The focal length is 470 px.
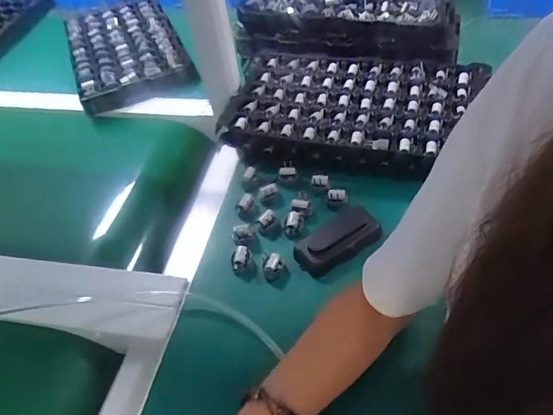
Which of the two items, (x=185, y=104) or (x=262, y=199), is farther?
(x=185, y=104)

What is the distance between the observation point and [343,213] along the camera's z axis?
595 millimetres

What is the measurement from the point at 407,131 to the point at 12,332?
53.4 cm

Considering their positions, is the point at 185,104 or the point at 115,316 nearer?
the point at 115,316

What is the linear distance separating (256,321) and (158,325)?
0.109 m

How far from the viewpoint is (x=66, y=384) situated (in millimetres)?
560

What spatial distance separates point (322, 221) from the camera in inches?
23.43

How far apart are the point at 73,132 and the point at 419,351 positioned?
673mm

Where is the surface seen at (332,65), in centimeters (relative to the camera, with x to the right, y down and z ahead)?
(8.8, -22.2, 73.7)

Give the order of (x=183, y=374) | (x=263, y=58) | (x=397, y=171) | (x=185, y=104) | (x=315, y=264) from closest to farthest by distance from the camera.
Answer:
(x=183, y=374), (x=315, y=264), (x=397, y=171), (x=263, y=58), (x=185, y=104)

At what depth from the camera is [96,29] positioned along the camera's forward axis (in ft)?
3.199

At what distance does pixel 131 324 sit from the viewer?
53.6 cm

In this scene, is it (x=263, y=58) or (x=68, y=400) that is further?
(x=263, y=58)

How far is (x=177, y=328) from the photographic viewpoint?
0.529 meters

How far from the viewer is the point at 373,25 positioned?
770 millimetres

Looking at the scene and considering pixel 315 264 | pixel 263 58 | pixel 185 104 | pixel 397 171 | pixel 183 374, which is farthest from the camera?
pixel 185 104

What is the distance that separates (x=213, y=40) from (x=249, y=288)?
686 millimetres

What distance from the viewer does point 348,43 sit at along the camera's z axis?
76.7cm

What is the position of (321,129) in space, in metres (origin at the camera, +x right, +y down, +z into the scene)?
(0.063, -0.108, 0.654)

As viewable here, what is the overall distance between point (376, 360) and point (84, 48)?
0.822 m

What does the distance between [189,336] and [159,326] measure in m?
0.036

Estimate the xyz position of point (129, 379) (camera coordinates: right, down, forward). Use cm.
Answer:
(-15.9, 18.6, 52.4)

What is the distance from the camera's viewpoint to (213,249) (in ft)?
1.964
